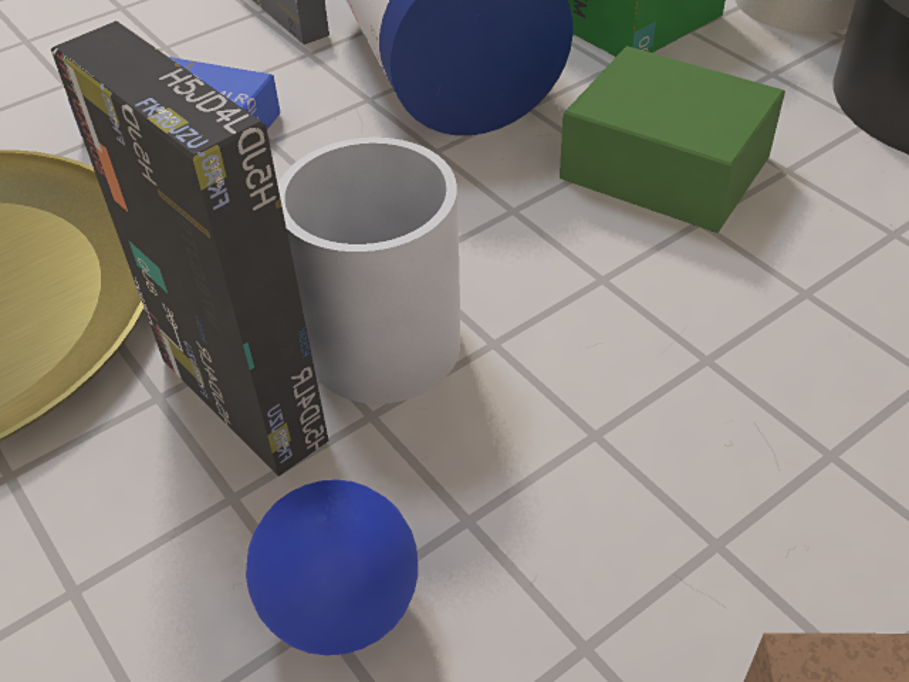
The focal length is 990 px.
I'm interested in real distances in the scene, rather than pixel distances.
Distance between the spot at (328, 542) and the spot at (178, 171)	8 cm
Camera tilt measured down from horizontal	47 deg
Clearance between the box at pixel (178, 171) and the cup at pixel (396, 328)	1 cm
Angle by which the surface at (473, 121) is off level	90 deg
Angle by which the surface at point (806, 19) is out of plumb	0 deg
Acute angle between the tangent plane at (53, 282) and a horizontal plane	0 deg
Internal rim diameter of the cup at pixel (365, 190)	4 cm
